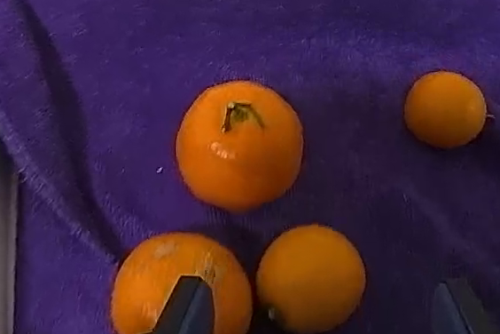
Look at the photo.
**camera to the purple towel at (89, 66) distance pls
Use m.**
roughly 0.19 m

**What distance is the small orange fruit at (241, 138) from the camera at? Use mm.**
roughly 167 mm

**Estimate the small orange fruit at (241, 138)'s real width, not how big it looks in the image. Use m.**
roughly 0.04 m

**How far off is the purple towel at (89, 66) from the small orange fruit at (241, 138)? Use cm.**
roughly 8 cm

